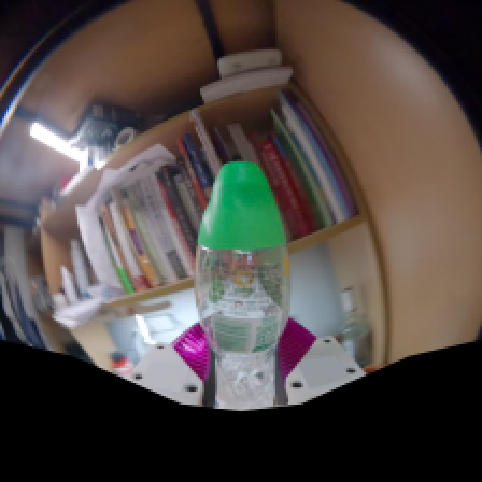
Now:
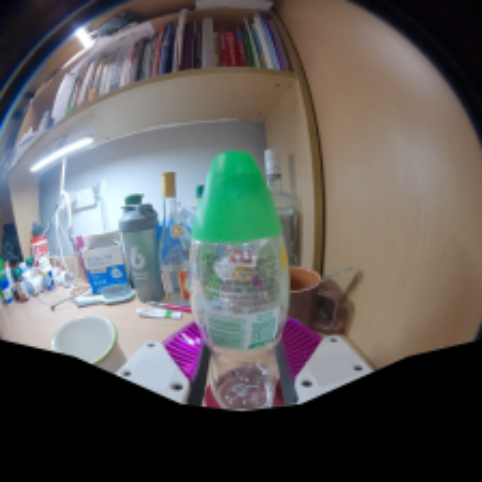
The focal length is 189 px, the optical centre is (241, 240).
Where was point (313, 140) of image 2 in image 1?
[382, 288]
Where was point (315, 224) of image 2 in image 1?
[383, 341]
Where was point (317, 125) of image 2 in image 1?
[384, 271]
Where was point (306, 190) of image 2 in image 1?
[377, 320]
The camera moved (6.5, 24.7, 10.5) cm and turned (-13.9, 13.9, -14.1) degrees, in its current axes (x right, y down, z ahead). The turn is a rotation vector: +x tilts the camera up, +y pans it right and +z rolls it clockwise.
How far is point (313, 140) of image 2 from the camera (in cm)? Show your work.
Match in image 1: (382, 288)
Lens distortion: too large to triangulate
Estimated depth ≈ 27.3 cm
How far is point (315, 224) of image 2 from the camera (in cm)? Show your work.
Match in image 1: (383, 341)
Lens distortion: too large to triangulate
Estimated depth ≈ 30.7 cm
